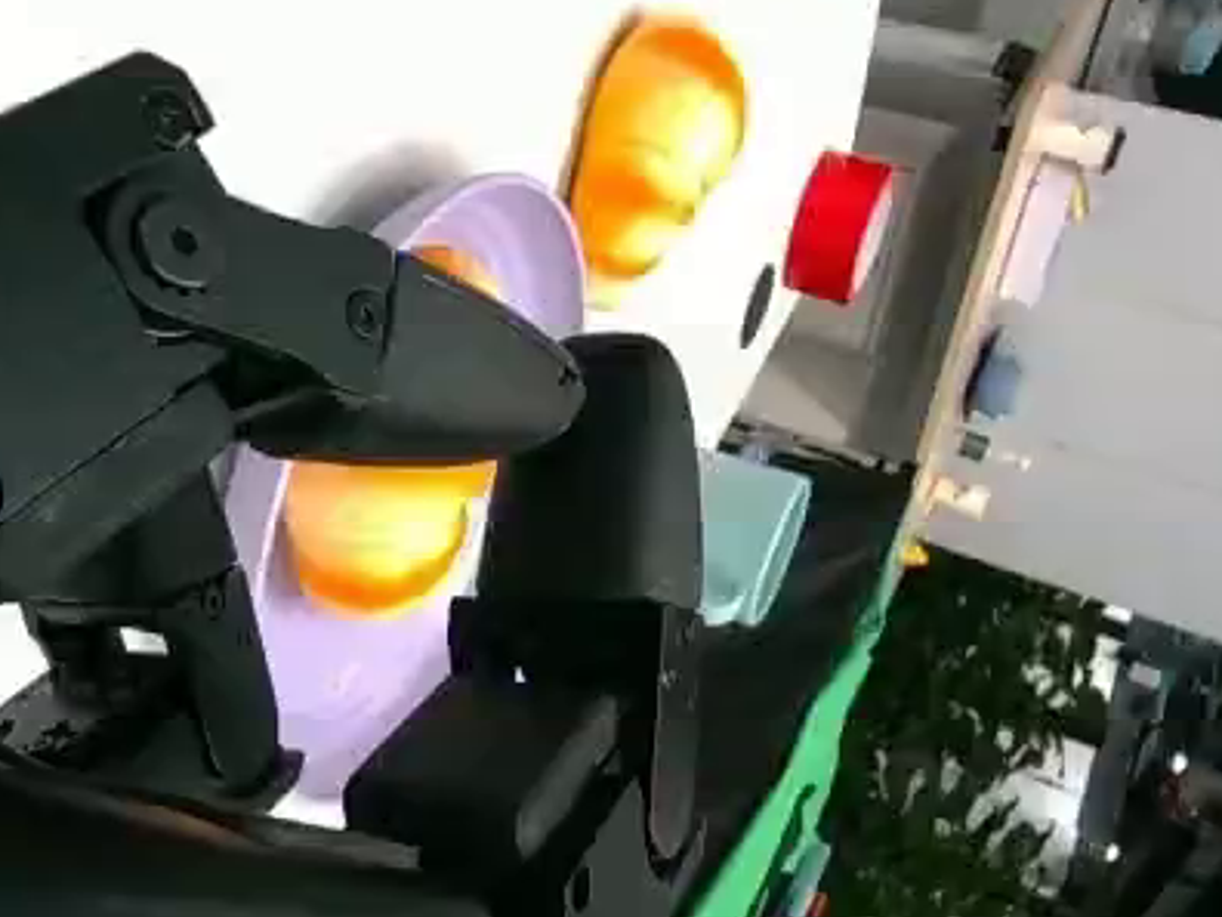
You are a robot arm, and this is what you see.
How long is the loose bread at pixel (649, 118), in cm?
9.7 centimetres

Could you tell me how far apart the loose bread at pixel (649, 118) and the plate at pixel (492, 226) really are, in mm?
98 millimetres

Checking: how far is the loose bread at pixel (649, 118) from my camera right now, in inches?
16.5 inches

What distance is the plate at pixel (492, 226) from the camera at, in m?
0.361 metres

